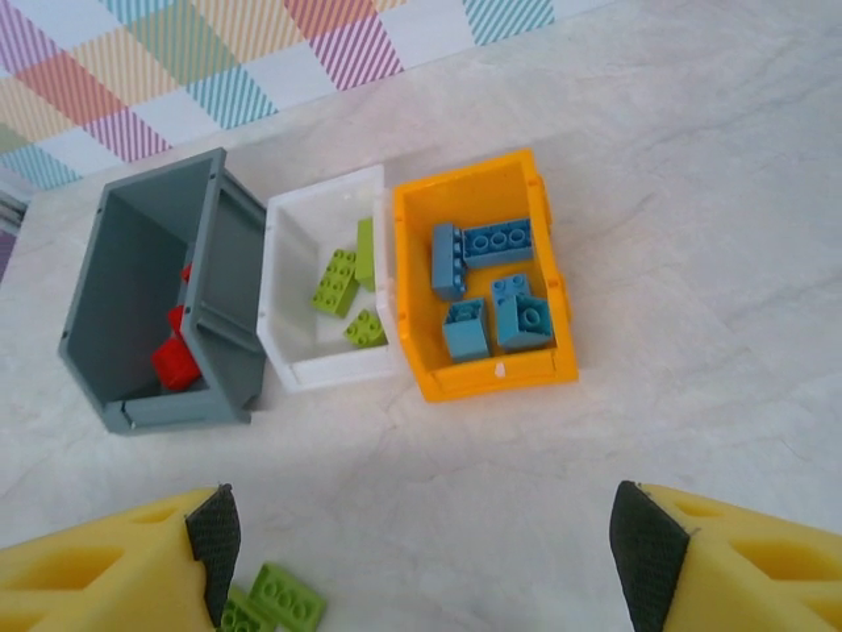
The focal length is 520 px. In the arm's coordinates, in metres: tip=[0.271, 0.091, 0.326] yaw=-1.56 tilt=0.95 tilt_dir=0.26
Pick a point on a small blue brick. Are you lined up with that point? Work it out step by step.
Small blue brick: pixel (466, 332)
Going straight down, the gripper lands at: (569, 550)
Gap right in the picture: about -0.056 m
Gap up in the picture: about 0.161 m
Picture right, in the arm's axes = (cos(yaw), sin(yaw)) = (cos(-1.56), sin(-1.56)) = (0.011, -1.000)
Picture up, in the arm's axes = (-sin(yaw), cos(yaw)) = (1.000, 0.011)
Move = gap right * picture right + gap up * picture up = -0.056 * (0.011, -1.000) + 0.161 * (1.000, 0.011) = (0.160, 0.058) m
Goal = tip + move = (0.271, 0.091) + (0.160, 0.058) = (0.431, 0.149) m
Distance to move = sqrt(0.160^2 + 0.058^2) = 0.170 m
Lined up (within 0.02 m)? 0.170 >= 0.02, so no
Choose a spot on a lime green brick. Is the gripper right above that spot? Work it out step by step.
Lime green brick: pixel (337, 286)
Going straight down, the gripper lands at: (569, 550)
Gap right in the picture: about -0.183 m
Gap up in the picture: about 0.233 m
Picture right, in the arm's axes = (cos(yaw), sin(yaw)) = (cos(-1.56), sin(-1.56)) = (0.011, -1.000)
Picture up, in the arm's axes = (-sin(yaw), cos(yaw)) = (1.000, 0.011)
Move = gap right * picture right + gap up * picture up = -0.183 * (0.011, -1.000) + 0.233 * (1.000, 0.011) = (0.231, 0.186) m
Goal = tip + move = (0.271, 0.091) + (0.231, 0.186) = (0.502, 0.277) m
Distance to move = sqrt(0.231^2 + 0.186^2) = 0.297 m
Lined up (within 0.02 m)? 0.297 >= 0.02, so no
